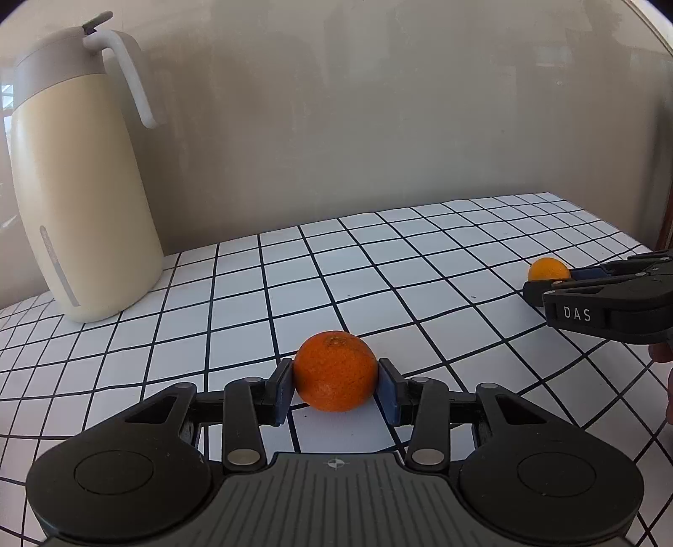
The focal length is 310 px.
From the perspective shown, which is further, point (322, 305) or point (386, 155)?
point (386, 155)

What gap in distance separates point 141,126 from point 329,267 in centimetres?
26.7

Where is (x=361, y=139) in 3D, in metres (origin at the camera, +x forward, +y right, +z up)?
(0.345, 0.030, 0.181)

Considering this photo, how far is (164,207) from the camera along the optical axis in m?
0.324

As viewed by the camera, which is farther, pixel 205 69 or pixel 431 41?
pixel 431 41

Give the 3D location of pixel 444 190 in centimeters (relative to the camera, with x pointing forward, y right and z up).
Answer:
(40.7, 15.2, 14.1)

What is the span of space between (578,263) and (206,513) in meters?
0.351

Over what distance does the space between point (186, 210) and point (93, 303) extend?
0.532 feet

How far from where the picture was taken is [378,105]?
326 millimetres

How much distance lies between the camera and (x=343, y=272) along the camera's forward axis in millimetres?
268

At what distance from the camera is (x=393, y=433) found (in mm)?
143

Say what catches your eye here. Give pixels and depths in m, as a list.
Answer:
- white table [378, 269]: 0.268 m
- whole cream jug [80, 180]: 0.176 m
- big orange [335, 370]: 0.132 m

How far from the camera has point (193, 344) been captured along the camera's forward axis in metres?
0.206

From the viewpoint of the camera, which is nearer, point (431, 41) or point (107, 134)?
point (107, 134)

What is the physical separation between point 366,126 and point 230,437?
36.1 centimetres

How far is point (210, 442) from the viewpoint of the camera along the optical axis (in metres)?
0.140

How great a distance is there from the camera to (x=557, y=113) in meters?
0.372

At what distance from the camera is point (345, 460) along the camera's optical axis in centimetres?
6.1
